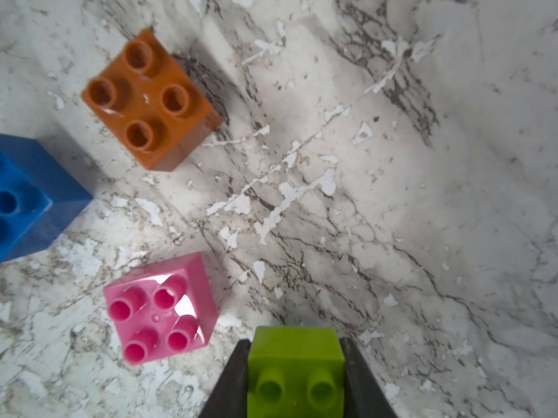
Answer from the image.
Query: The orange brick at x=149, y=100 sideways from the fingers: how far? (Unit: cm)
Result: Left: 4.8 centimeters.
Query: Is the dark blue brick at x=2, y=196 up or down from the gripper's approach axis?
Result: Up.
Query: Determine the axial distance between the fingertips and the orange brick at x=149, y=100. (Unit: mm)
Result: ~28 millimeters.
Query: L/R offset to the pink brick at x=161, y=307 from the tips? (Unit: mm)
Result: Left: 46 millimeters.
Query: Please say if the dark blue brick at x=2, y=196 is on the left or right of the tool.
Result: Left.
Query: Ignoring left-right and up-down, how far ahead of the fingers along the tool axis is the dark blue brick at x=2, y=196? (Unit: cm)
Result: ~1.2 centimeters.
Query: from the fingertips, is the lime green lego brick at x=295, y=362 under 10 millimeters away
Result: Nope.
